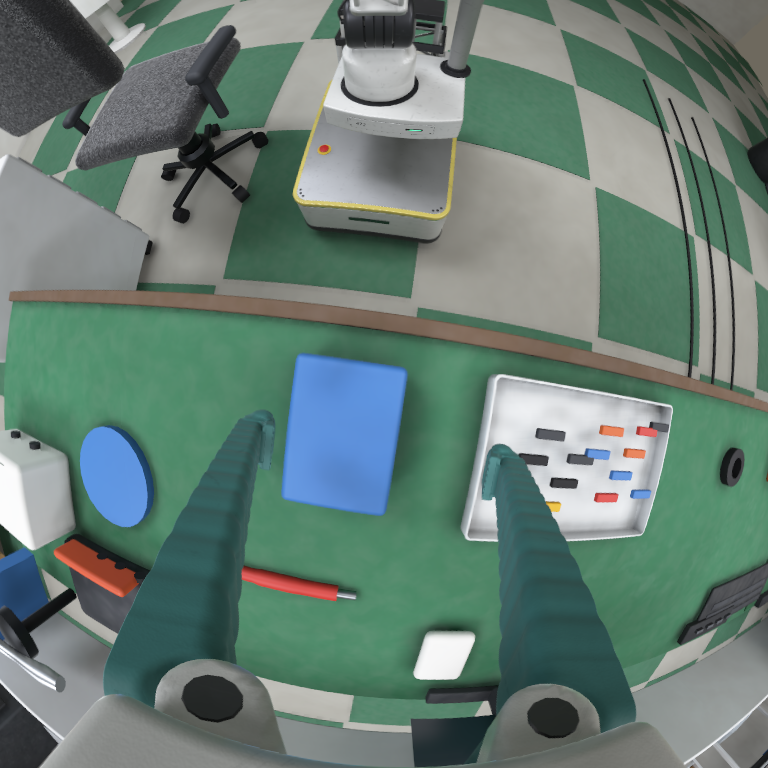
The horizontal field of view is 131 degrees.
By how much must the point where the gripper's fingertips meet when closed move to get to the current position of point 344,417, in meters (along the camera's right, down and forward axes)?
(-0.041, -0.025, 0.077)

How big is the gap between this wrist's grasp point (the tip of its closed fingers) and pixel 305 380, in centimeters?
13.2

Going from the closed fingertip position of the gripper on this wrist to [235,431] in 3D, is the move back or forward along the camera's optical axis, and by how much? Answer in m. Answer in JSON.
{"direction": "back", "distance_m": 0.077}

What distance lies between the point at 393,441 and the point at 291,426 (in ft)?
0.388

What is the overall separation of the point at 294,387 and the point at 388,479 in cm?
15.1

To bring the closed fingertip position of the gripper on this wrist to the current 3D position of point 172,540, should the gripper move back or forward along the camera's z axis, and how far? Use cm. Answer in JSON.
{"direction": "back", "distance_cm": 22.3}

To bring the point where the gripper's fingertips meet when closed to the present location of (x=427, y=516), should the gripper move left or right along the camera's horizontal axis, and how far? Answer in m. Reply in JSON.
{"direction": "right", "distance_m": 0.068}

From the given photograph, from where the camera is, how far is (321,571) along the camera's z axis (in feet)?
1.545

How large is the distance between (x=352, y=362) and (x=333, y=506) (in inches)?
6.74

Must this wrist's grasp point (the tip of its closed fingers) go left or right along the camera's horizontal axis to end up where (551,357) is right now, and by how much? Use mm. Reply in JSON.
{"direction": "right", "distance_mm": 249}

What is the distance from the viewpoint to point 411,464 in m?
0.466

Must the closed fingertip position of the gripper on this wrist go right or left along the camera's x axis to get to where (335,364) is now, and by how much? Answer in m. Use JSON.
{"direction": "left", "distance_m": 0.051}

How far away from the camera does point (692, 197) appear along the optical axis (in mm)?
1210

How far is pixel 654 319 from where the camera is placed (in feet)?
4.041

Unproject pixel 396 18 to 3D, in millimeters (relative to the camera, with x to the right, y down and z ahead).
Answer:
(25, -732, 383)

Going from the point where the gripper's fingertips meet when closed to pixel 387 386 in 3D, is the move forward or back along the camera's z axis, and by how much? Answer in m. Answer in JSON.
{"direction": "forward", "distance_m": 0.076}

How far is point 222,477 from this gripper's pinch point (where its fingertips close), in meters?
0.180

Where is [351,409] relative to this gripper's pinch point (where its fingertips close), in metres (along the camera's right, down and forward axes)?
(-0.033, -0.034, 0.077)

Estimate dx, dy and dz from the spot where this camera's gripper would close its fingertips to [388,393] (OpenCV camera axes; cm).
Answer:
(0.9, -5.2, 7.7)

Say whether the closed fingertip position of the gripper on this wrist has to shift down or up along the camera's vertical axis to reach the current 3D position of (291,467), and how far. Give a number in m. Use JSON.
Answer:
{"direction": "down", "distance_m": 0.035}
